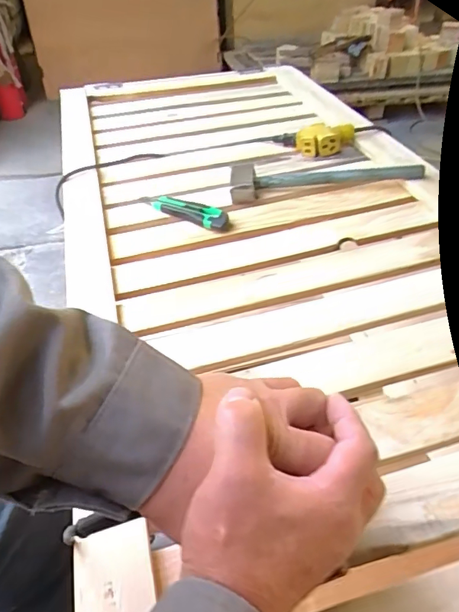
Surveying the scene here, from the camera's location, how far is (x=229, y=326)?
57.7 cm

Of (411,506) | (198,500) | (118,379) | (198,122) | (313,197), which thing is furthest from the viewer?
(198,122)

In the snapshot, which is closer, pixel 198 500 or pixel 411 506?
pixel 198 500

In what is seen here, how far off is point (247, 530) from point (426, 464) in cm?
26.4

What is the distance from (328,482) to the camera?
0.24 metres

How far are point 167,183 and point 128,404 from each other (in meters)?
0.66

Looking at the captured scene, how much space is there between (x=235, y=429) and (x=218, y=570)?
0.06 m

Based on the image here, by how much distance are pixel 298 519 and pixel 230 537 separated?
0.112 ft

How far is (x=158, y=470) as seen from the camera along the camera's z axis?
0.813ft

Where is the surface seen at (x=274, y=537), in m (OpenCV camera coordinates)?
(0.021, 0.109, 0.218)

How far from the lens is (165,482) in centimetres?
24.9

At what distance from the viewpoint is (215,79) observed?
1.34 metres

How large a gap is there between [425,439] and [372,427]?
49 mm

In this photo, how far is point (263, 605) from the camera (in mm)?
209

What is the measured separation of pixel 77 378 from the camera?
0.822 feet

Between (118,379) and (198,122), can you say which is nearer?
(118,379)

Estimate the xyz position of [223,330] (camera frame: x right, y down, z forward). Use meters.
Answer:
(-0.008, 0.031, 0.576)

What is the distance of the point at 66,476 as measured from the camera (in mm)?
256

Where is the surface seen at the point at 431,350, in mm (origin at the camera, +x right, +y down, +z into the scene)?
(225, 49, 514)

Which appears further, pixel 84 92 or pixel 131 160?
pixel 84 92

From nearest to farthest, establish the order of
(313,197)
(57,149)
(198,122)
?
(313,197)
(198,122)
(57,149)

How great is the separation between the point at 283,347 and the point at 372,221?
305 millimetres

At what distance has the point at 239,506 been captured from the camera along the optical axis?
0.722ft
